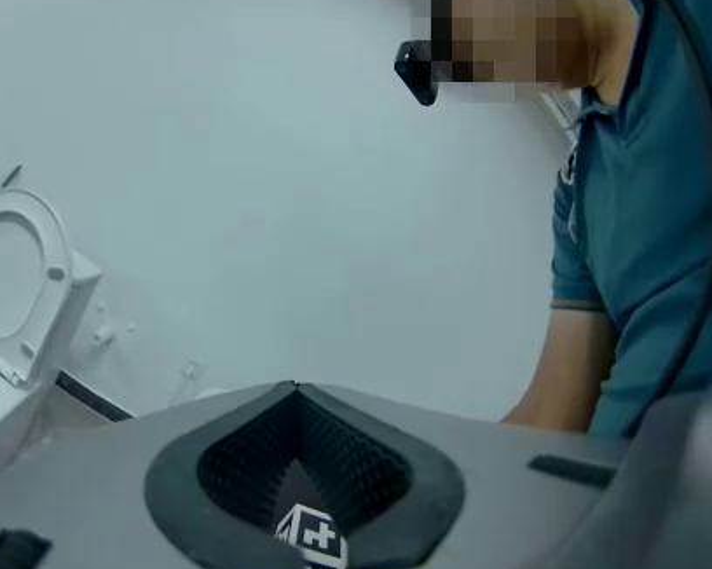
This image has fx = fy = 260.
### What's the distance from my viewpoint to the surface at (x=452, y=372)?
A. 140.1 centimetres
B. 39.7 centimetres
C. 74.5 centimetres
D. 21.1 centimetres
A. 140.1 centimetres

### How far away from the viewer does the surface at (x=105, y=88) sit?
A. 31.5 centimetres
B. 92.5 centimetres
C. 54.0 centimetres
C. 54.0 centimetres

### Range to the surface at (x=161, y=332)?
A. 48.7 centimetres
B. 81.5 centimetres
B. 81.5 centimetres

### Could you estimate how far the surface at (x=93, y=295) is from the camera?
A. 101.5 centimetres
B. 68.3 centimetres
B. 68.3 centimetres

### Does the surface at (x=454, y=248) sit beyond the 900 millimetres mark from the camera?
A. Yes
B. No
A. Yes

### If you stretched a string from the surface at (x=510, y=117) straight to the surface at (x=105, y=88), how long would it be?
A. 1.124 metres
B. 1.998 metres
B. 1.998 metres

